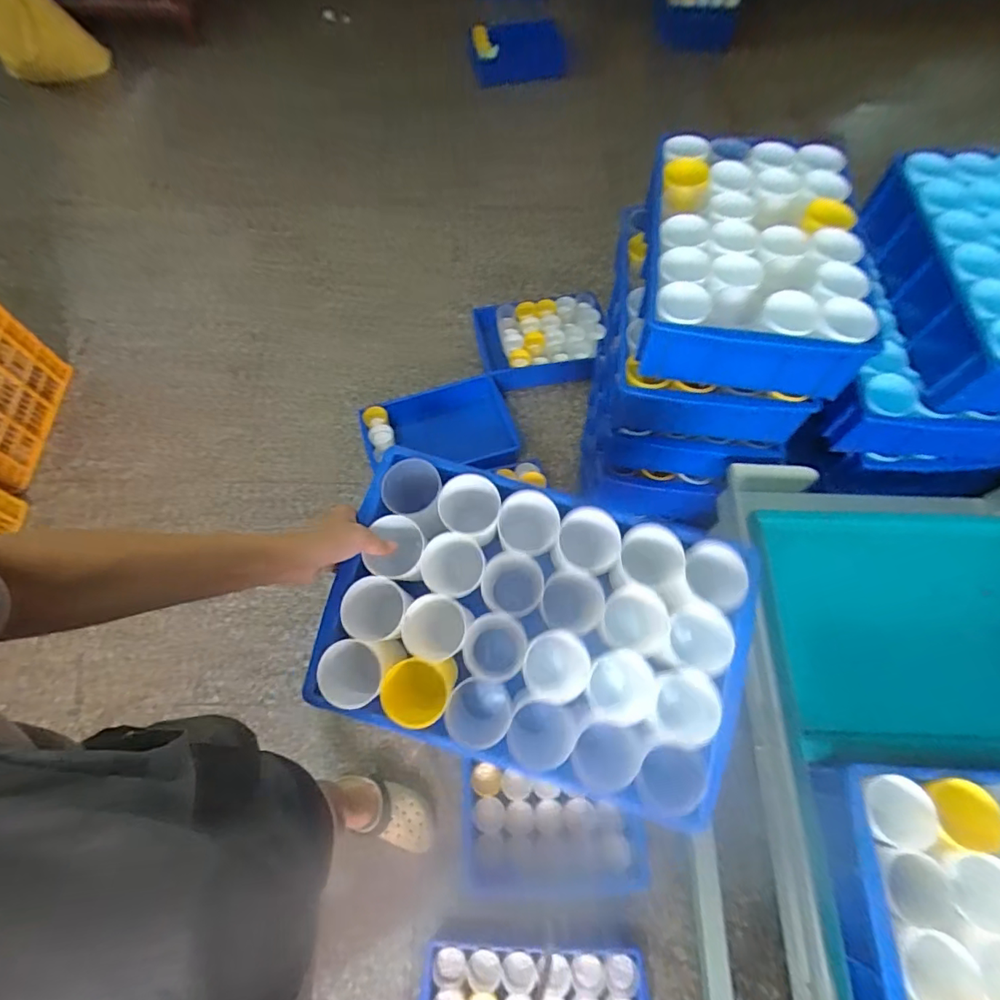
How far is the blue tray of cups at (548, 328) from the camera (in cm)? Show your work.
Opposite edges: (477, 350), (604, 332)
Physical span ≈ 40.6 cm
Span in the image = √((604 − 477)² + (350 − 332)²) = 128 px
Focal length ≈ 520 px
Depth = focal length × physical span / span in the image = 520 × 40.6 / 128 = 164.9 cm
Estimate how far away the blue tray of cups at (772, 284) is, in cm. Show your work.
Opposite edges: (757, 140), (757, 391)
Physical span ≈ 34.9 cm
Span in the image = 391 − 140 = 251 px
Depth = focal length × physical span / span in the image = 520 × 34.9 / 251 = 72.3 cm
